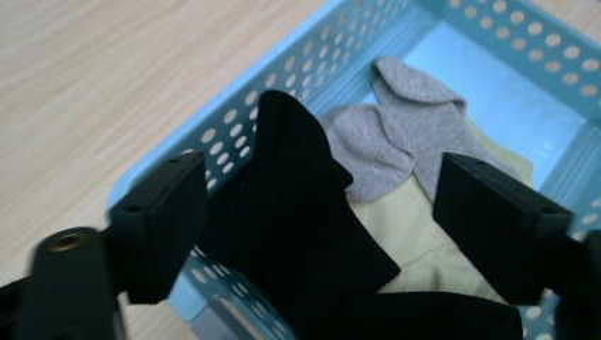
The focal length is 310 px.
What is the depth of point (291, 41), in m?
0.160
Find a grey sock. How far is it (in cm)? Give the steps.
Pixel: (370, 146)
Edge pixels: (356, 106), (386, 193)
Size in the image = √((386 − 356)² + (193 − 106)²) = 92 px
True size ≈ 7.0 cm
Depth = focal length × true size / size in the image = 310 × 7.0 / 92 = 23.6 cm
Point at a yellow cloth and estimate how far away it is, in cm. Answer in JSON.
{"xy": [394, 216], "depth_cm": 21.0}
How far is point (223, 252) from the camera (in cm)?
17.5
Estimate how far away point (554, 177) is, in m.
0.231
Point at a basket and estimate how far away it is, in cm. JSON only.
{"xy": [513, 60], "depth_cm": 25.3}
